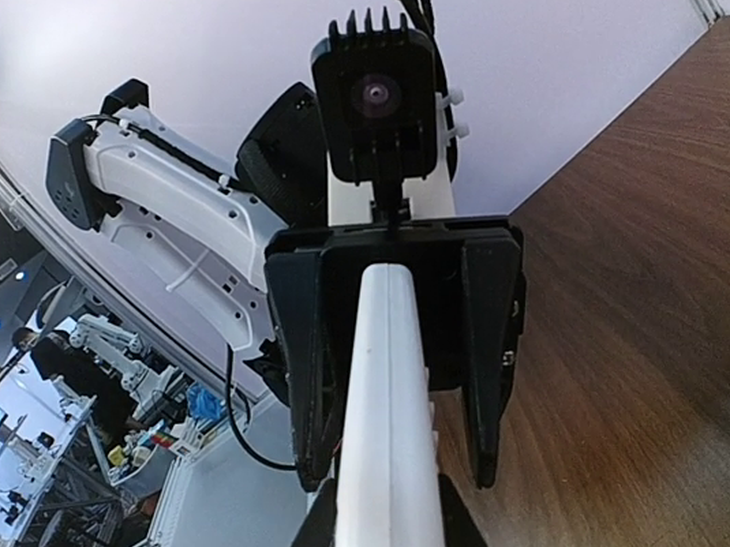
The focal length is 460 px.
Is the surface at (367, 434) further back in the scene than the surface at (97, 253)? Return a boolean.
False

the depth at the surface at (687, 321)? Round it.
28 cm

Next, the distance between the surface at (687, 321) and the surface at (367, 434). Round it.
30 cm

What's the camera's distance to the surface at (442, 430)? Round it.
41 cm

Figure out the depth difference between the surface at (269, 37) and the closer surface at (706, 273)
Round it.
24 cm

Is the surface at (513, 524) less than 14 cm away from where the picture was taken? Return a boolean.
False

